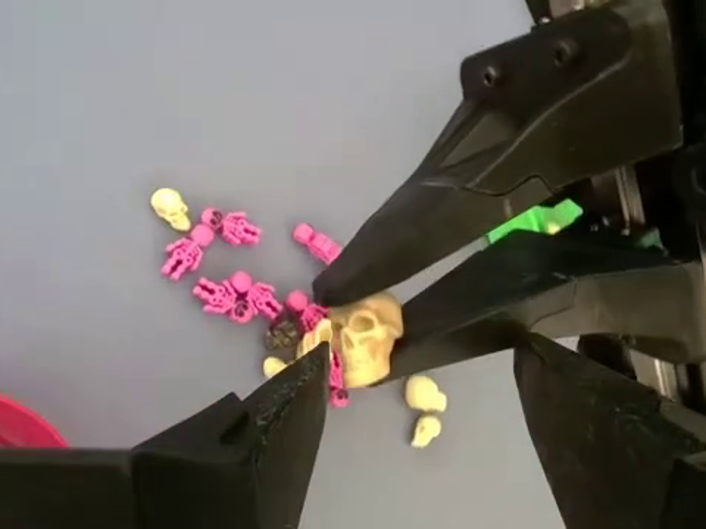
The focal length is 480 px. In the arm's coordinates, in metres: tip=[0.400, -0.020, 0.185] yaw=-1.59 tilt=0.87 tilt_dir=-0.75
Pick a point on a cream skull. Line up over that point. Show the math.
Cream skull: pixel (368, 321)
Spot straight below the gripper: (414, 352)
Error right in the image ~ -0.012 m
Error up in the image ~ 0.007 m
Image right, in the arm's axes = (cos(yaw), sin(yaw)) = (cos(-1.59), sin(-1.59)) = (-0.019, -1.000)
Image up, in the arm's axes = (-sin(yaw), cos(yaw)) = (1.000, -0.019)
Move = error right * image right + error up * image up = -0.012 * (-0.019, -1.000) + 0.007 * (1.000, -0.019) = (0.007, 0.012) m
Target = tip + move = (0.400, -0.020) + (0.007, 0.012) = (0.407, -0.008) m
Length of the move = sqrt(0.007**2 + 0.012**2) = 0.014 m
Lined up already (within 0.02 m)? 0.014 < 0.02, so yes
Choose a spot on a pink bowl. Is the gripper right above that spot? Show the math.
Pink bowl: pixel (8, 425)
Spot straight below the gripper: (414, 352)
Error right in the image ~ -0.068 m
Error up in the image ~ -0.022 m
Image right, in the arm's axes = (cos(yaw), sin(yaw)) = (cos(-1.59), sin(-1.59)) = (-0.019, -1.000)
Image up, in the arm's axes = (-sin(yaw), cos(yaw)) = (1.000, -0.019)
Move = error right * image right + error up * image up = -0.068 * (-0.019, -1.000) + (-0.022) * (1.000, -0.019) = (-0.021, 0.068) m
Target = tip + move = (0.400, -0.020) + (-0.021, 0.068) = (0.379, 0.048) m
Length of the move = sqrt((-0.021)**2 + 0.068**2) = 0.071 m
Lined up (within 0.02 m)? 0.071 >= 0.02, so no
